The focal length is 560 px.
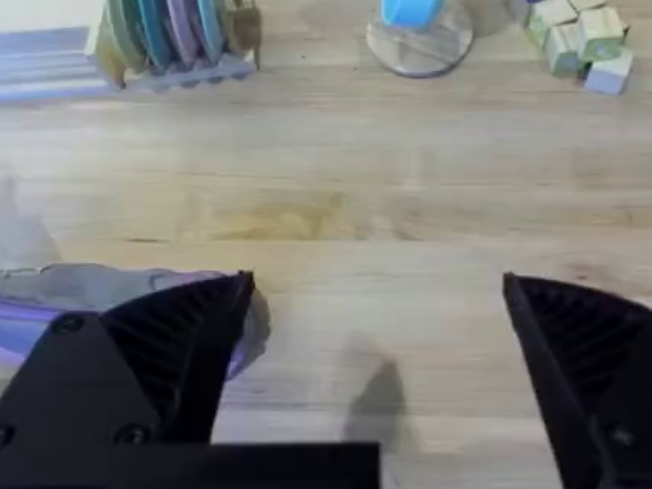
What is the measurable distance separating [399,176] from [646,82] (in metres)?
0.240

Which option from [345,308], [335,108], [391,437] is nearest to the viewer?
[391,437]

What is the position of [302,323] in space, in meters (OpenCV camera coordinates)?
(-0.018, 0.062, 0.448)

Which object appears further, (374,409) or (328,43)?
(328,43)

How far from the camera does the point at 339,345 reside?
17.19 inches

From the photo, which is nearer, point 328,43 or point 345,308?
point 345,308

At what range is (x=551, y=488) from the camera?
0.374 meters

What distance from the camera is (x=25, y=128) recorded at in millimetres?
567

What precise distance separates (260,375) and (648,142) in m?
0.376

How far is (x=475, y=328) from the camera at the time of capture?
1.391ft

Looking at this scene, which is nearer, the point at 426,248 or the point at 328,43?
the point at 426,248

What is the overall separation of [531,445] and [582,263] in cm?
14.5

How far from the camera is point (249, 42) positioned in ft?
1.837

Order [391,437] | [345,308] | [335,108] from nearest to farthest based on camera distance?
[391,437] → [345,308] → [335,108]

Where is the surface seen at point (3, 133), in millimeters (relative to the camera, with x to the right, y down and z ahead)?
(-310, -108, 569)

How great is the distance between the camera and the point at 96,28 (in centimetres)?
53.1

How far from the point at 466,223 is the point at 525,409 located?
152mm

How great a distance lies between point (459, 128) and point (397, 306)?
0.173 metres

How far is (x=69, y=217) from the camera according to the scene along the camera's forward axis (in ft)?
1.704

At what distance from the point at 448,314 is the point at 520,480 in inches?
4.96

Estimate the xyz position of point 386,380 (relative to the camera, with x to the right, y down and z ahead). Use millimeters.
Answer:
(46, 102, 420)

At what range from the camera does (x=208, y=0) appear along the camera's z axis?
1.545ft

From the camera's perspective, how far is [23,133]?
1.856 feet
